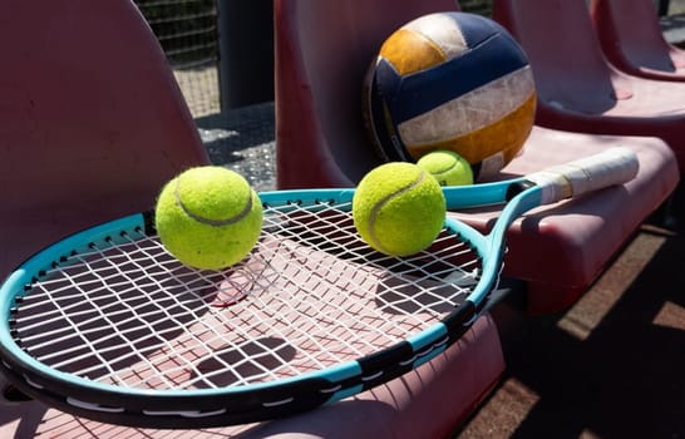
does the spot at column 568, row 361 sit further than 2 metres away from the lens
Nope.
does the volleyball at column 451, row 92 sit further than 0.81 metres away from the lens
Yep.
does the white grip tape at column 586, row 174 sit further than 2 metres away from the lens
Nope.
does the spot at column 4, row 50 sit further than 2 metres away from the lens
Nope.
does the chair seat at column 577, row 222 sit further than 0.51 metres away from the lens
Yep.
